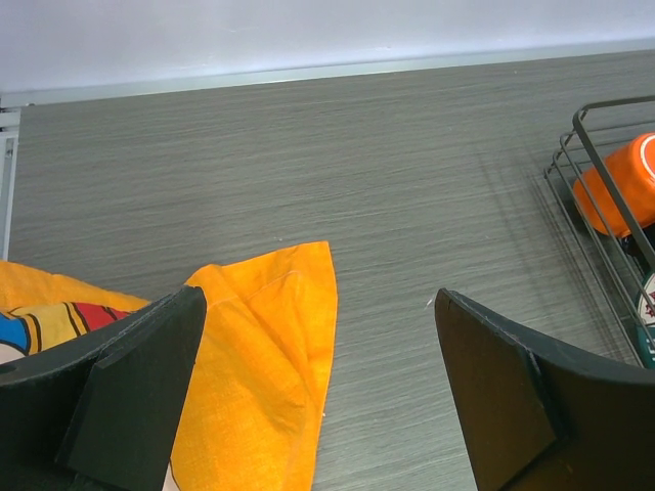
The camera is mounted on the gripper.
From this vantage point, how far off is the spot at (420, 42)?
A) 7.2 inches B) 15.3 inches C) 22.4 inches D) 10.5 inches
C

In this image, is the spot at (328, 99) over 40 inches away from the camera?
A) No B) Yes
A

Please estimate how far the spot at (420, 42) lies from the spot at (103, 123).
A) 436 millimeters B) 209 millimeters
A

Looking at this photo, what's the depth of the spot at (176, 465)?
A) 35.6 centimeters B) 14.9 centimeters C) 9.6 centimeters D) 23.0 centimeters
D

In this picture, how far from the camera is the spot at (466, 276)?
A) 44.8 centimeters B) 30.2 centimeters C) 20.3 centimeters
A

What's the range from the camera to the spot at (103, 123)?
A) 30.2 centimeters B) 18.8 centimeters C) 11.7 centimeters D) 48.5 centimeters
D

